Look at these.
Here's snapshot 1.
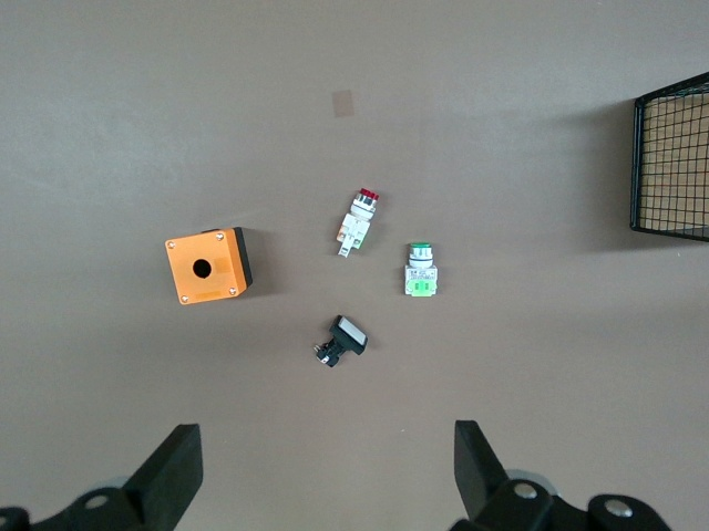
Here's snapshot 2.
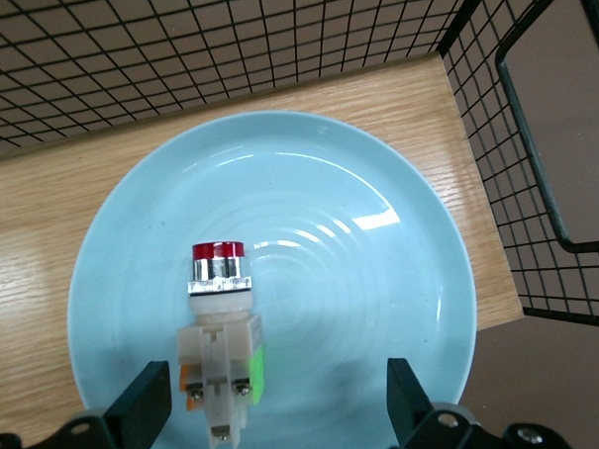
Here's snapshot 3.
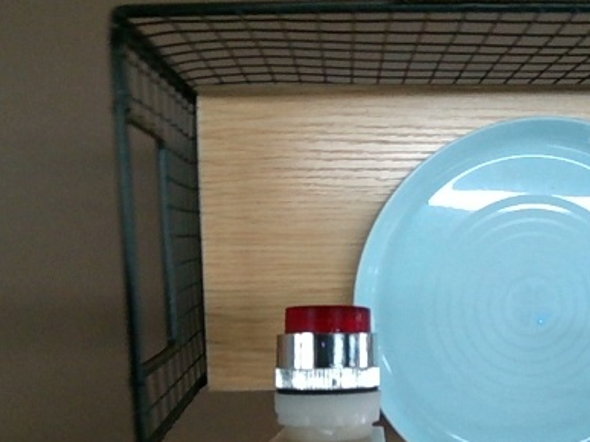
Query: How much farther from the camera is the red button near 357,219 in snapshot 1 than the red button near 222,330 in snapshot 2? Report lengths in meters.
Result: 0.347m
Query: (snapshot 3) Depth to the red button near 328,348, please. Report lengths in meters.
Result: roughly 0.139m
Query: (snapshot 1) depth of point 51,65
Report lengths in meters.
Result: roughly 0.508m
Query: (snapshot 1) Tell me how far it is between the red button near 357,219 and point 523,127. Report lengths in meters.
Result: roughly 0.226m
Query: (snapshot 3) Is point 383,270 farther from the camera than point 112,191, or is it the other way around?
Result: point 112,191
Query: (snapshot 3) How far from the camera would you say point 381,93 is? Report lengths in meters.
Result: roughly 0.294m
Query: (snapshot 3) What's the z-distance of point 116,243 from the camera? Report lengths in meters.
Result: roughly 0.467m
